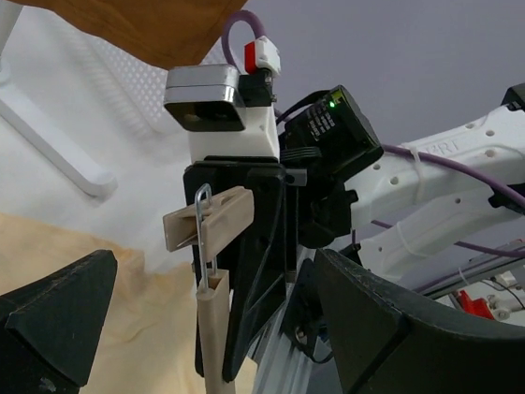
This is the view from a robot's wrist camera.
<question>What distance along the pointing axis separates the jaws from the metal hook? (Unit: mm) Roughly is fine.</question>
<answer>44</answer>
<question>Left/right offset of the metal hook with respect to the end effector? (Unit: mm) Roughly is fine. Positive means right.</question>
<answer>-6</answer>
